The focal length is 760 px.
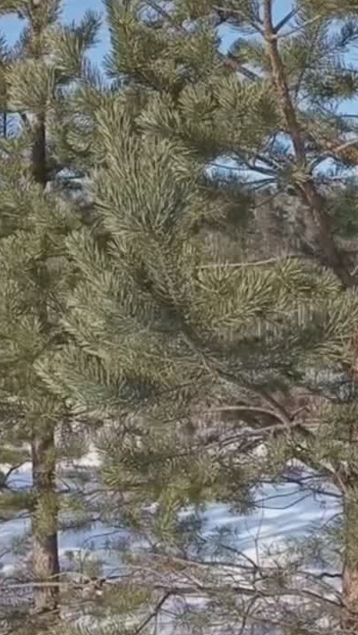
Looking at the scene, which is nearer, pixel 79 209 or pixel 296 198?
pixel 296 198

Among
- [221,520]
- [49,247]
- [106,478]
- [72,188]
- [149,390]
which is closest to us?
[149,390]

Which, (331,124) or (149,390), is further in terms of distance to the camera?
(331,124)

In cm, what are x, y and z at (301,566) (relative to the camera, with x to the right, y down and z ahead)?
(47, 95, 285)

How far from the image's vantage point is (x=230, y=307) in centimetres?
172

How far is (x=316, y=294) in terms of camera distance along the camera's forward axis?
2.12 m

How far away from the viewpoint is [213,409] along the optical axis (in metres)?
2.54

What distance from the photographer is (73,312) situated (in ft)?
7.36

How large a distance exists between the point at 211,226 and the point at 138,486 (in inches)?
48.5

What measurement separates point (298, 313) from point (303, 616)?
1273 millimetres

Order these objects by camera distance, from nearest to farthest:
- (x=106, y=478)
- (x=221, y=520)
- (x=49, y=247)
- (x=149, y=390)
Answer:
1. (x=149, y=390)
2. (x=106, y=478)
3. (x=49, y=247)
4. (x=221, y=520)

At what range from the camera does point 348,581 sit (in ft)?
8.70

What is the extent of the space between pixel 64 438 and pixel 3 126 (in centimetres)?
154

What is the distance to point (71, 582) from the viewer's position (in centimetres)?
315

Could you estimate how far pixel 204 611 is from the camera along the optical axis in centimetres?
274

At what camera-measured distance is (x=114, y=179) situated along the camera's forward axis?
1.58 m

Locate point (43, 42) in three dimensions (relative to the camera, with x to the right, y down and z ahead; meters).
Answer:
(-0.54, -1.09, 3.10)

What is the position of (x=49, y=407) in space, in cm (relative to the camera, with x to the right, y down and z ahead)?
(-50, 35, 296)

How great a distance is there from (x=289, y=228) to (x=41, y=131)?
1.28 meters

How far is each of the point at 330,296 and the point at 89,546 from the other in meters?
1.89

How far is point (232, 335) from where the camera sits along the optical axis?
72.2 inches

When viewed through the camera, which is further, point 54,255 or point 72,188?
point 72,188

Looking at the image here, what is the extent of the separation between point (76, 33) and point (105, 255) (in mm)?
1100
